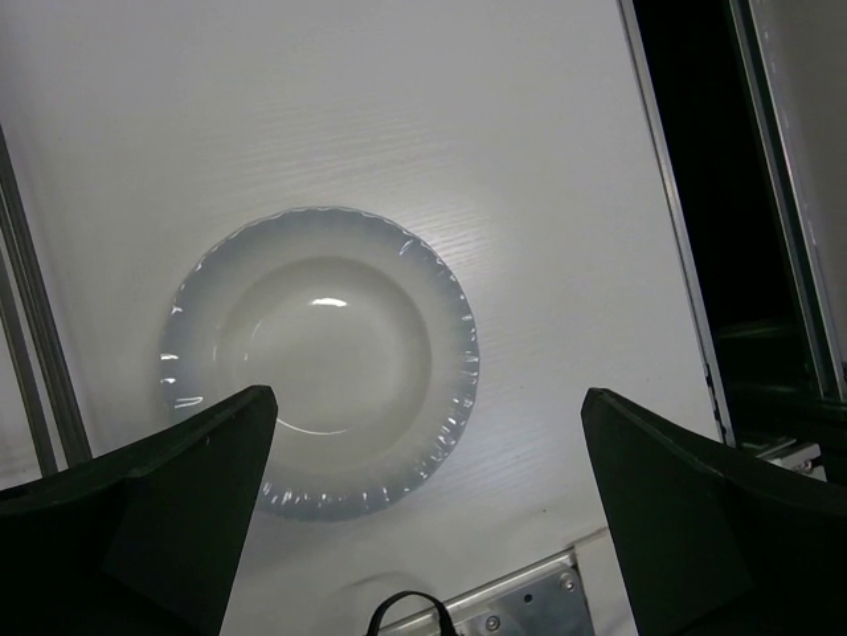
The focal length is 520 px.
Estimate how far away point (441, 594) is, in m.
0.353
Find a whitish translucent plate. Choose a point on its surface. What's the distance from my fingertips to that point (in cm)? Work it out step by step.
Where the fingertips would meet: pixel (423, 400), depth ≈ 14.9 cm
Whitish translucent plate: pixel (327, 305), depth ≈ 33.3 cm
Ahead = object depth − fingertip depth = 33.3 − 14.9 = 18.4 cm
Right of the fingertips ≈ -6.5 cm
Down from the fingertips ≈ -3.4 cm
Total distance = √(ahead² + right² + down²) = √(18.4² + (-6.5)² + (-3.4)²) = 19.8 cm
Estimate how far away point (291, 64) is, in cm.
32.8
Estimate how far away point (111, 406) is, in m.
0.300
